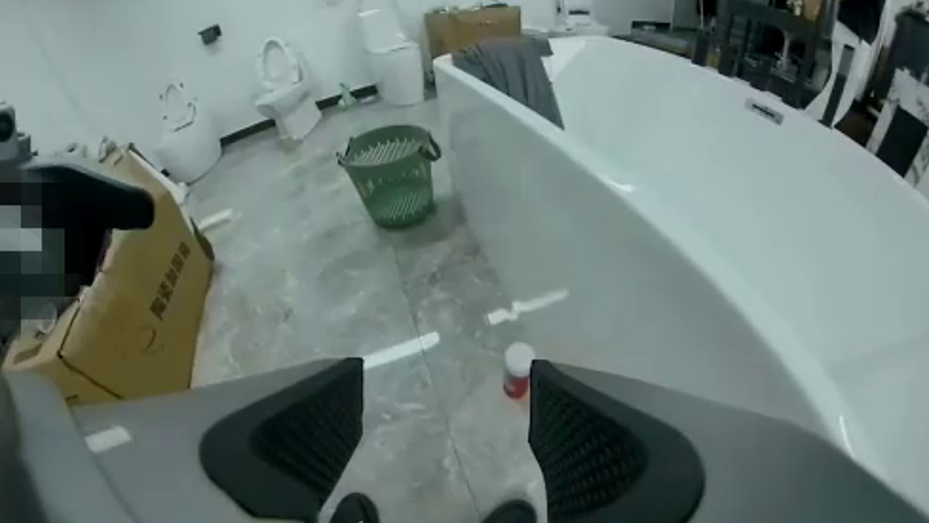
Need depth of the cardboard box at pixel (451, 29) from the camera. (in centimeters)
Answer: 193.5 cm
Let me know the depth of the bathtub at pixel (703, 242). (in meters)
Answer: 0.199 m
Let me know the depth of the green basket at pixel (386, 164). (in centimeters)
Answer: 90.9 cm
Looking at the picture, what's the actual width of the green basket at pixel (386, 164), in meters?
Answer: 0.331 m
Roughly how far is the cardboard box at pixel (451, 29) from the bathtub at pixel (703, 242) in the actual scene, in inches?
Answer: 90.0 in
